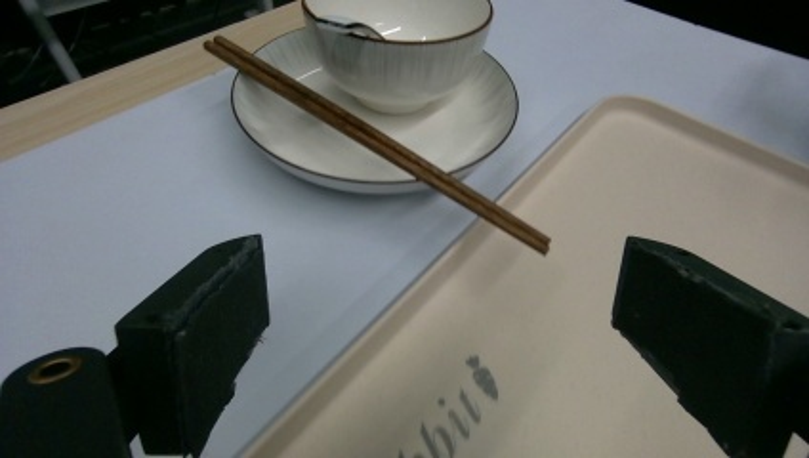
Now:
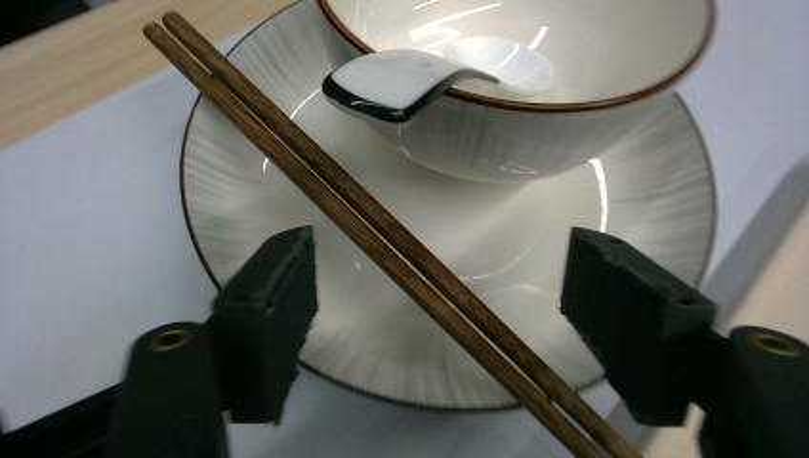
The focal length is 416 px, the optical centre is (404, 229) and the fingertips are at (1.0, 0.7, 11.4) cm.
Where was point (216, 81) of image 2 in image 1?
[247, 64]
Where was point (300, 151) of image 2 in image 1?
[297, 90]
